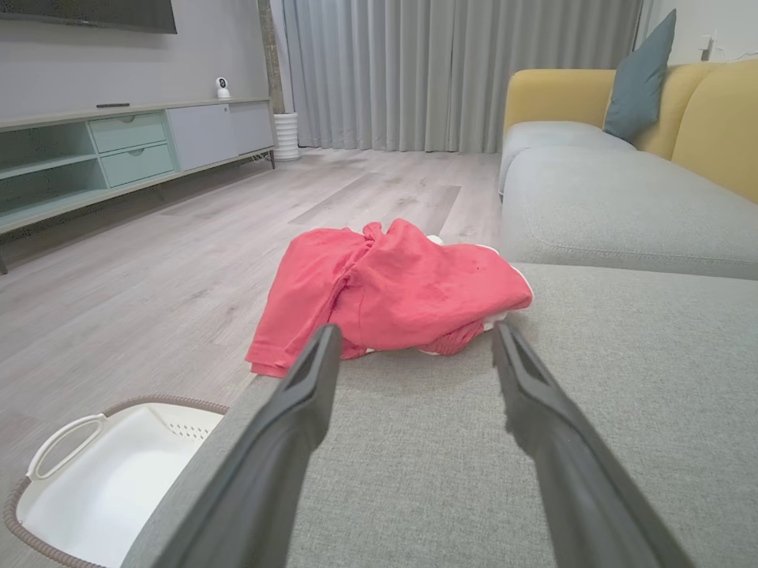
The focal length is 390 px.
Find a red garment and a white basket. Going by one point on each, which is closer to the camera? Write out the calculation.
Red garment: at (408, 293), depth ≈ 31.5 cm
White basket: at (82, 506), depth ≈ 51.3 cm
Depths: 31.5 < 51.3
Answer: red garment
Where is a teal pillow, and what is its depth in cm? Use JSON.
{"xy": [632, 113], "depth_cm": 169.6}
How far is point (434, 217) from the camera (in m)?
1.91
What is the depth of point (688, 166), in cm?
132.2
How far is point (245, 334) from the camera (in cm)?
102.4
